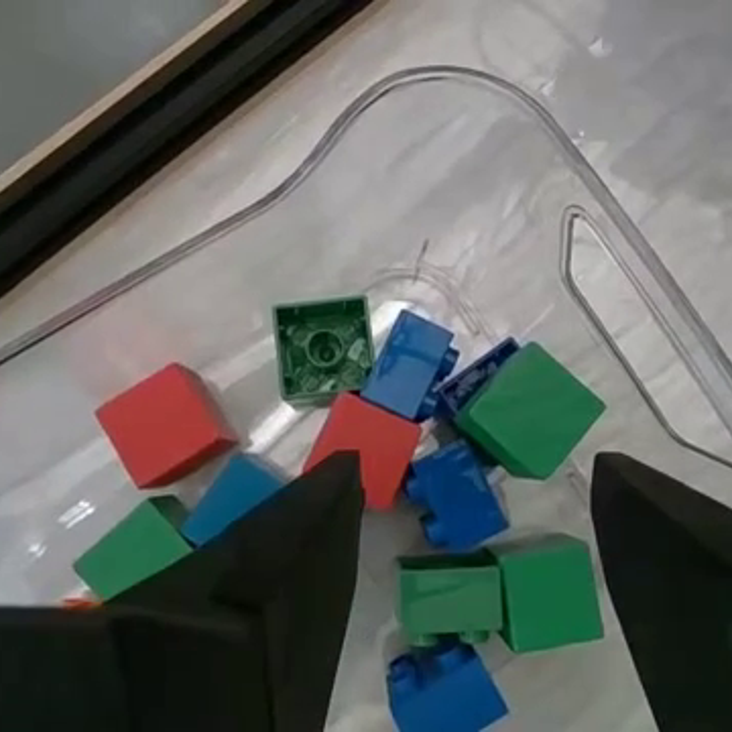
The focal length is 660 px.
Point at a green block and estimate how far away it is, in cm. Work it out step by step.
Location: (535, 409)
Endpoints: (494, 456), (569, 373)
Size in the image = √((569 - 494)² + (456 - 373)²) = 112 px
Real size ≈ 3.2 cm
Distance from the camera = focal length × real size / size in the image = 660 × 3.2 / 112 = 18.9 cm
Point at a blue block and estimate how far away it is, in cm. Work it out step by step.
Location: (417, 356)
Endpoints: (392, 412), (434, 324)
Size in the image = √((434 - 392)² + (412 - 324)²) = 98 px
Real size ≈ 3.1 cm
Distance from the camera = focal length × real size / size in the image = 660 × 3.1 / 98 = 20.9 cm
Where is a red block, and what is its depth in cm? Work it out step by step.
Location: (163, 423)
Endpoints: (119, 454), (210, 400)
Size in the image = √((210 - 119)² + (454 - 400)²) = 106 px
Real size ≈ 3.3 cm
Distance from the camera = focal length × real size / size in the image = 660 × 3.3 / 106 = 20.5 cm
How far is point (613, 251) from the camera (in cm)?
26.1
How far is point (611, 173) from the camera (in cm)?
26.6
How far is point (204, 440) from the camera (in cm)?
20.6
